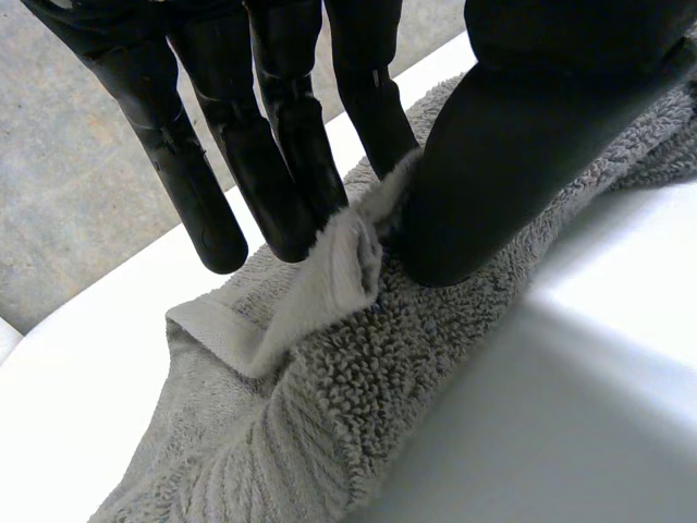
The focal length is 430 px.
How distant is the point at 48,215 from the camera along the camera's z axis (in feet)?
1.800

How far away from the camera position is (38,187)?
537mm

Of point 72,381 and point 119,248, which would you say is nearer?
point 72,381

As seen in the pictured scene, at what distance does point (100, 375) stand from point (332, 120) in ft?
1.502

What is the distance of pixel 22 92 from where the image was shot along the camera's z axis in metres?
0.503

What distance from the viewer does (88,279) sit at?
23.18 inches

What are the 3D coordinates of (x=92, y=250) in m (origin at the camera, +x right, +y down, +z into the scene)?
(-0.351, -0.021, 0.578)

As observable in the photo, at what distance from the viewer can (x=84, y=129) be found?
1.752 feet

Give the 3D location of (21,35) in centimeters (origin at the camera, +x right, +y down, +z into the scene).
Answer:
(-37.7, -26.4, 48.7)

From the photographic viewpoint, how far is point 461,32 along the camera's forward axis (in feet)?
2.172

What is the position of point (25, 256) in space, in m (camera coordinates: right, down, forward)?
(-0.424, -0.011, 0.555)

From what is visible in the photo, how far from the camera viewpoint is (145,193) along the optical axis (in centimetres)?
57.9

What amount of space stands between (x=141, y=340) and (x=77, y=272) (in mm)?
326

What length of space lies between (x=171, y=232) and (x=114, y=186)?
0.305 ft

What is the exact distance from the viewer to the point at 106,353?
1.136ft

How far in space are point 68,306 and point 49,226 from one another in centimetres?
10.9

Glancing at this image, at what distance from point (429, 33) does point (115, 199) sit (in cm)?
51.5

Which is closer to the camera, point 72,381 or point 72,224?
point 72,381

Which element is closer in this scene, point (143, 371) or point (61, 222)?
point (143, 371)

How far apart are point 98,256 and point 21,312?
123 millimetres

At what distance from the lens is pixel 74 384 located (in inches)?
12.98
